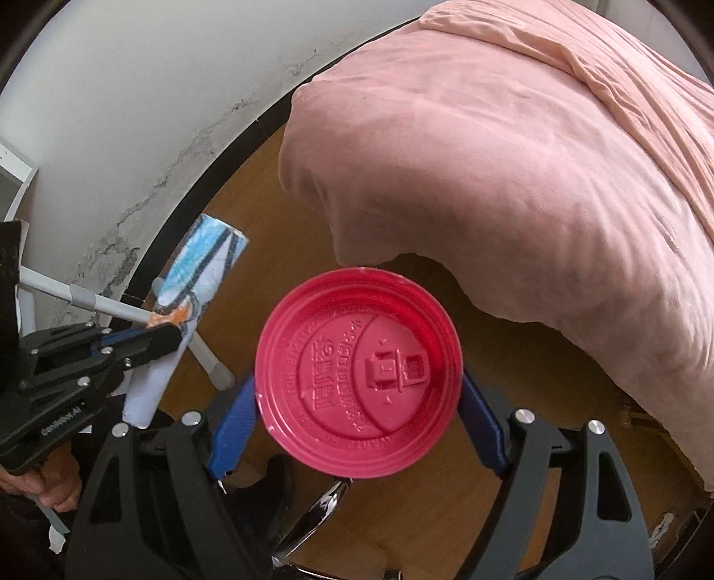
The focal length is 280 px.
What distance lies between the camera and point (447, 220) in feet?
0.770

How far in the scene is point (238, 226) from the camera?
0.801 meters

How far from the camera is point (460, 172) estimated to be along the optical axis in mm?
209

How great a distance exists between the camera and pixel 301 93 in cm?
30.9

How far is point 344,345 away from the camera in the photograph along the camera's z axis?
4.66 inches

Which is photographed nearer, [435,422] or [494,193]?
[435,422]

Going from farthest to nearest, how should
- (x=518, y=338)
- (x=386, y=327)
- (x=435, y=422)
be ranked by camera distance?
(x=518, y=338)
(x=386, y=327)
(x=435, y=422)

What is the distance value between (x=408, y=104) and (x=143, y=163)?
31.87 inches

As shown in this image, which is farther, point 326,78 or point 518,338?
point 518,338

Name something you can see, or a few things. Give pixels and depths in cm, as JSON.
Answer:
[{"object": "red plastic cup lid", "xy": [359, 384], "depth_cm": 11.1}]

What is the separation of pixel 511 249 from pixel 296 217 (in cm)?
65.5

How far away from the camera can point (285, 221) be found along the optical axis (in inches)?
30.12

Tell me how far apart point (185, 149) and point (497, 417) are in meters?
0.999

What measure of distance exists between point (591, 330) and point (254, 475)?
0.788m

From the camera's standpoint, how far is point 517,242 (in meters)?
0.207

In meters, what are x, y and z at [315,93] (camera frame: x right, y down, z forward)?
(-0.056, -0.264, 0.288)

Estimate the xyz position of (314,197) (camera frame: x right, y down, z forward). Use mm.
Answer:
(-62, -136, 370)

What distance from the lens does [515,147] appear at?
0.208 metres
